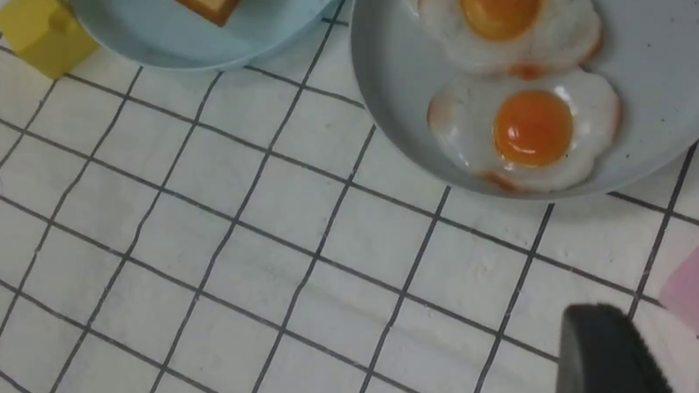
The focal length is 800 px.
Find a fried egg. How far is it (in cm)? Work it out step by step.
Pixel: (525, 131)
Endpoints: (436, 138), (618, 126)
Size in the image = sqrt((618 - 436)^2 + (138 - 126)^2) = 182 px
Real size: about 8.4 cm
Distance = focal length * real size / size in the image = 800 * 8.4 / 182 = 36.9 cm
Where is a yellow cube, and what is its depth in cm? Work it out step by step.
Pixel: (51, 43)
Endpoints: (15, 53), (71, 10)
Size in the image = sqrt((71 - 15)^2 + (53 - 10)^2) = 71 px
Real size: about 3.8 cm
Distance = focal length * real size / size in the image = 800 * 3.8 / 71 = 42.8 cm
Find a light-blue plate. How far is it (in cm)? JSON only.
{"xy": [142, 25], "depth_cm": 46.1}
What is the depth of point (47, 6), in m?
0.440
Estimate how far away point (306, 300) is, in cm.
38.6
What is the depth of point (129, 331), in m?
0.404
